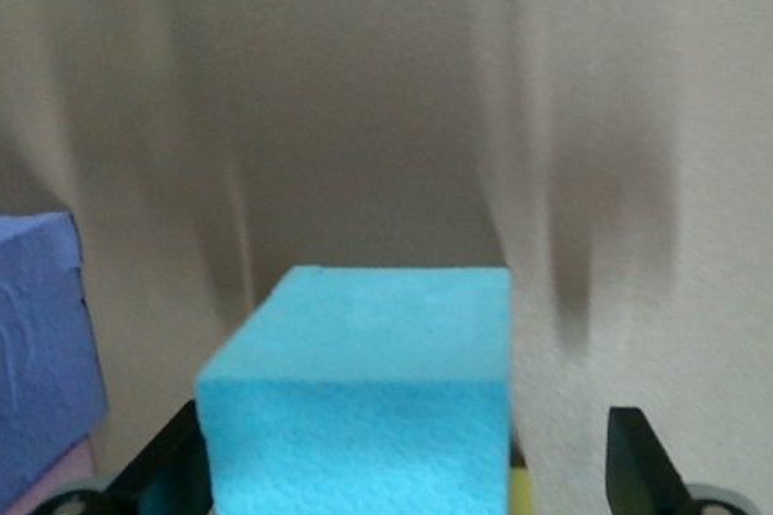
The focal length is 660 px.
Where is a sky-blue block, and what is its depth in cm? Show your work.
Location: (360, 439)
Opposite edges: (201, 428), (508, 428)
Size in the image = 508 - 201 = 307 px
Physical size ≈ 5.5 cm
Distance from the camera = focal length · physical size / size in the image = 660 · 5.5 / 307 = 11.8 cm
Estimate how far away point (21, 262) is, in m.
0.16
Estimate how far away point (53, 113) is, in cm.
17.2
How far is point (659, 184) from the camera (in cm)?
16.8
